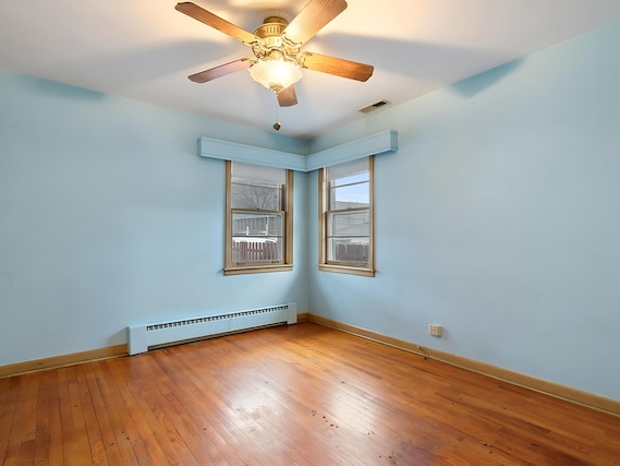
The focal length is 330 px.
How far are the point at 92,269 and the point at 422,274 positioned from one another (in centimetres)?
336

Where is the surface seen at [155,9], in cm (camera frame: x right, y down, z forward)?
(-99, -142, 211)

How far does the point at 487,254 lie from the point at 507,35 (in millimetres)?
1726

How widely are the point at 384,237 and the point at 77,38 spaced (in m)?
3.28

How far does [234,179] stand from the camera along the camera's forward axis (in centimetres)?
435

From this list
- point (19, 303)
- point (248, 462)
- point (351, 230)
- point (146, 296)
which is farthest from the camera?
point (351, 230)

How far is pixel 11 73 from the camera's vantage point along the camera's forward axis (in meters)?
2.96

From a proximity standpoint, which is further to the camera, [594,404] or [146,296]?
[146,296]

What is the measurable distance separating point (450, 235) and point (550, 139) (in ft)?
3.67

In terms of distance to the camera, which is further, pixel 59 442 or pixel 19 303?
pixel 19 303

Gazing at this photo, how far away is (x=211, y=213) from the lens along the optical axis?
4.10 meters

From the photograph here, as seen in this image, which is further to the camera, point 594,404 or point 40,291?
point 40,291

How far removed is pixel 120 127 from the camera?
347 cm

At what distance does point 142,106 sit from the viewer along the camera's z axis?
3599 millimetres

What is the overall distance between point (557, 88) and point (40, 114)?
445 cm

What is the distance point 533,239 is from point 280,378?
2406mm

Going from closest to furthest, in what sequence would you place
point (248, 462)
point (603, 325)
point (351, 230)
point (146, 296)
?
1. point (248, 462)
2. point (603, 325)
3. point (146, 296)
4. point (351, 230)

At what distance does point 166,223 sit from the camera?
12.3 feet

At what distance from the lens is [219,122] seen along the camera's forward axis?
4.15 metres

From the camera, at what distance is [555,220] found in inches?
101

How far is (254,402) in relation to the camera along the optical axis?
2467 millimetres

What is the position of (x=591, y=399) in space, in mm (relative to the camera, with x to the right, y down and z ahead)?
(2024, 1200, 2371)

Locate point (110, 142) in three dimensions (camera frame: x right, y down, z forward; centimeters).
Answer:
(-206, -93, 342)
